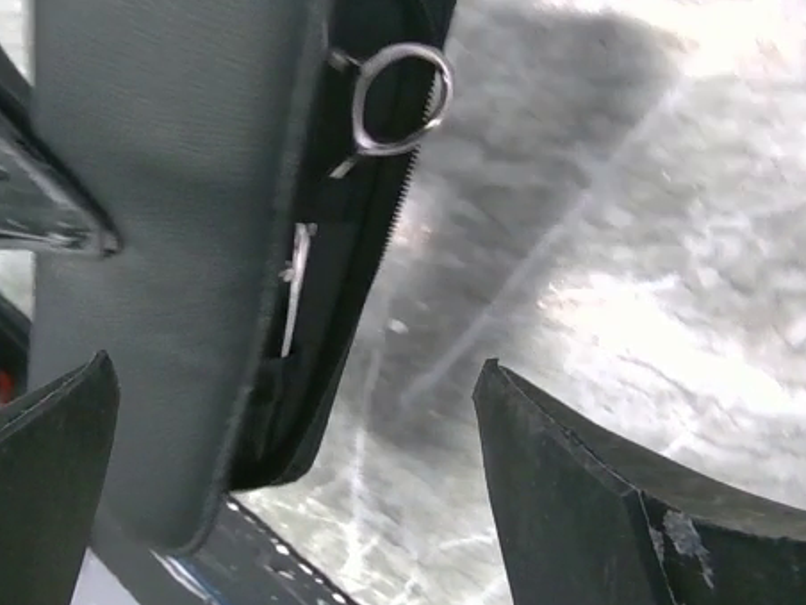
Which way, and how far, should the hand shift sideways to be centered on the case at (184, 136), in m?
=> left 0.029
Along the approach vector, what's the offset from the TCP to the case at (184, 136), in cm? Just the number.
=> 6.1
